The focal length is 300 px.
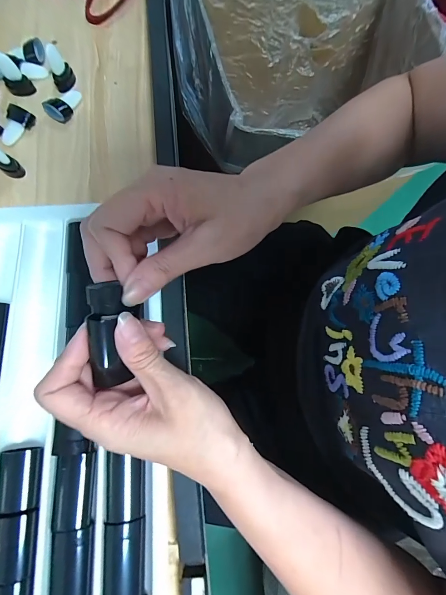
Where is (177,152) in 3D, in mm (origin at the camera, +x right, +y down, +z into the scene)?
(-57, -182, 374)

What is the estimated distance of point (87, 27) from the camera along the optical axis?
42.9 cm

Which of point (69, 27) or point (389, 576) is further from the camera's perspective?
point (69, 27)

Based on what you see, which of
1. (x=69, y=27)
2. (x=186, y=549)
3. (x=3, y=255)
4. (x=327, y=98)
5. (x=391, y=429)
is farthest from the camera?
(x=327, y=98)

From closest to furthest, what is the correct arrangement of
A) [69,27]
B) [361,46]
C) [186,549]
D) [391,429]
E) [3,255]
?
[391,429], [186,549], [3,255], [69,27], [361,46]

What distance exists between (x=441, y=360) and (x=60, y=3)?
2.138 ft

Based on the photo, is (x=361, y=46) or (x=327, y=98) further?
(x=327, y=98)

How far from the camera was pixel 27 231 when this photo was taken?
0.330m

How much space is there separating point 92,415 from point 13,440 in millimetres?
172

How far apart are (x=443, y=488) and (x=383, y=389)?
2.33 inches

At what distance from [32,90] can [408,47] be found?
2.329 feet

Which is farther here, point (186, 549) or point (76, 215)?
point (76, 215)

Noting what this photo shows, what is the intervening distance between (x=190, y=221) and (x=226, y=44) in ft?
2.393

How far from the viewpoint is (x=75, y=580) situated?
0.244 m

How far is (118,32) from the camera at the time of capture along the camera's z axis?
424 millimetres

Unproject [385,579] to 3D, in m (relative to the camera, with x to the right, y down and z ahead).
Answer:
(0.116, 0.201, 0.213)

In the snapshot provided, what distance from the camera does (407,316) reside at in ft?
0.648

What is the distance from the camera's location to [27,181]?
0.364 m

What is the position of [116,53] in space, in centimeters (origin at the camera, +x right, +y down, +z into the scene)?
(-14.9, -34.2, 41.8)

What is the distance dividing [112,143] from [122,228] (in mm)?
261

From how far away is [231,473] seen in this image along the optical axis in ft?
0.600

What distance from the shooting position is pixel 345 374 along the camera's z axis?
0.251m

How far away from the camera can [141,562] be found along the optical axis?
26.0cm
